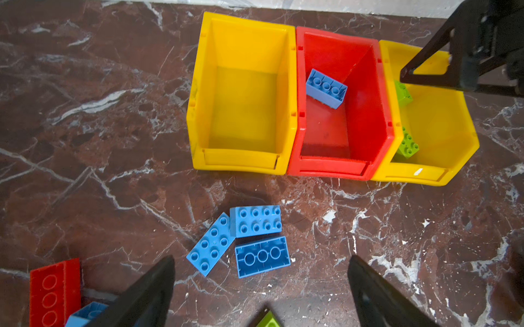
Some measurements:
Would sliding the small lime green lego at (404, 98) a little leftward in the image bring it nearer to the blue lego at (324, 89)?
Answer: yes
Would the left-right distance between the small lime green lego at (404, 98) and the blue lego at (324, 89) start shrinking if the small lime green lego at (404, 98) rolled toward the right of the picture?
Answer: no
